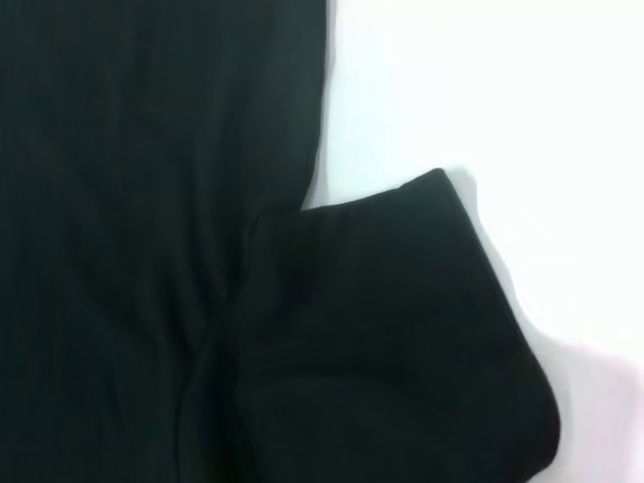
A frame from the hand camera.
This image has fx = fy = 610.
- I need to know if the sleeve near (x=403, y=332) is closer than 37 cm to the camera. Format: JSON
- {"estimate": true}
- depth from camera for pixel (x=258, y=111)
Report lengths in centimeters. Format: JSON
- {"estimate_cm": 30.7}
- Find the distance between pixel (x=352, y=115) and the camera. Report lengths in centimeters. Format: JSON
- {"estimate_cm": 28.7}
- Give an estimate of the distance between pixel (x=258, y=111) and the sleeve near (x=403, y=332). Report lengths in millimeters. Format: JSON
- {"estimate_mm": 134}
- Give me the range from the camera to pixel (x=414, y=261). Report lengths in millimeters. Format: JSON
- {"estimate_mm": 258}
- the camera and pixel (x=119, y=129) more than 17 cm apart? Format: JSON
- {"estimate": true}
